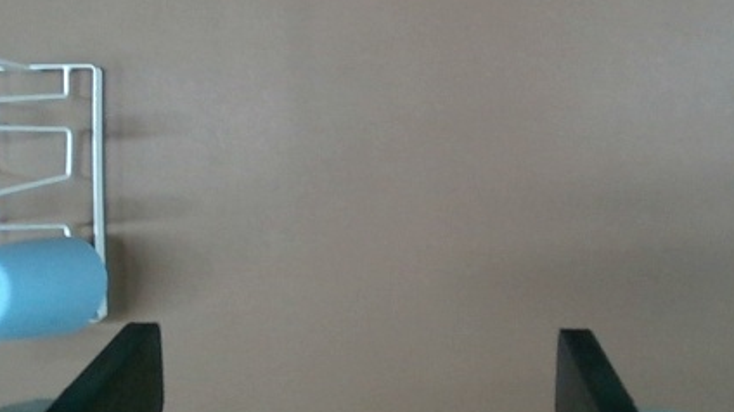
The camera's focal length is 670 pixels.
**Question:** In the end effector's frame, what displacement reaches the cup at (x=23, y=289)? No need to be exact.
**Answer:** 25 cm to the left, 8 cm down, 28 cm forward.

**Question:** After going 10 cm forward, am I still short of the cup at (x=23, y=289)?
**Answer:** Yes.

